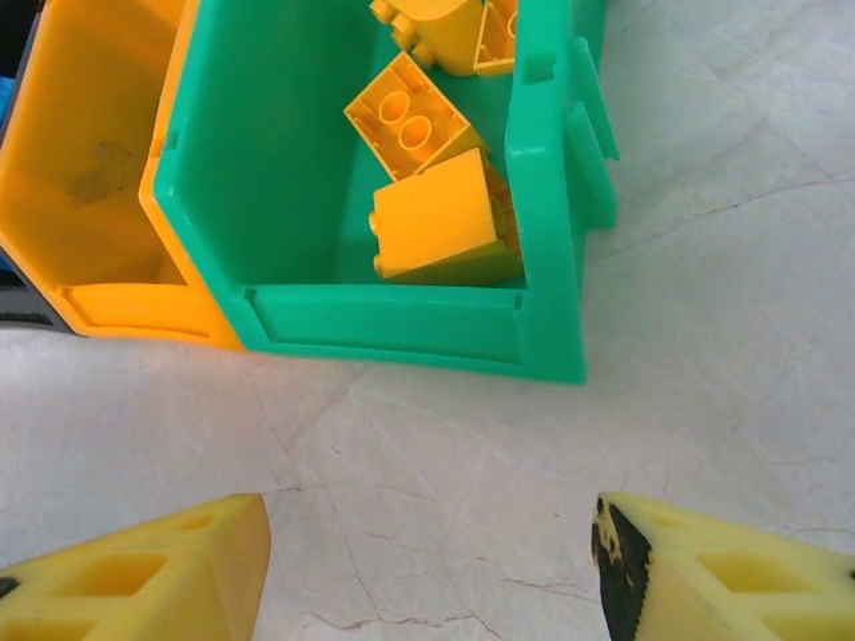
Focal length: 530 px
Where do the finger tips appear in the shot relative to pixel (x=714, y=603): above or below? Above.
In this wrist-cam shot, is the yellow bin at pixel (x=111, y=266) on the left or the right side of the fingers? Left.
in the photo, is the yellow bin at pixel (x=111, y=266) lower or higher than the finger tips Higher.
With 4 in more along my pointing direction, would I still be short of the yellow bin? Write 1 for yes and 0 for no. 1
